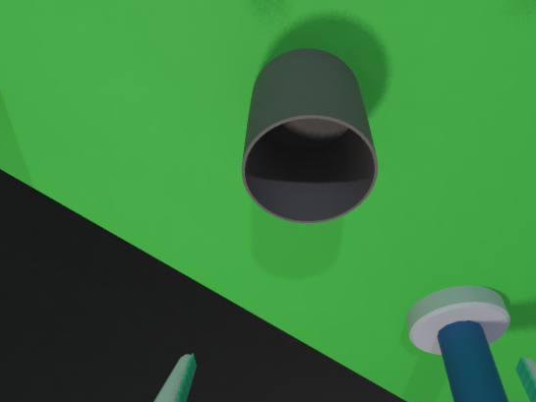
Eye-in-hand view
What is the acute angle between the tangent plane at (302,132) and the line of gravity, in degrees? 90
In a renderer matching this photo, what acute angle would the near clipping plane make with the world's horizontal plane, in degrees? 42
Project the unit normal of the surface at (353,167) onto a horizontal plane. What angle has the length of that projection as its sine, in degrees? 90
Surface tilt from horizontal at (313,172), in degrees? 89
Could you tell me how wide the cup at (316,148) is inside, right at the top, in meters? 0.060
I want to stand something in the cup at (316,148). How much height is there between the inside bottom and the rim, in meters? 0.062
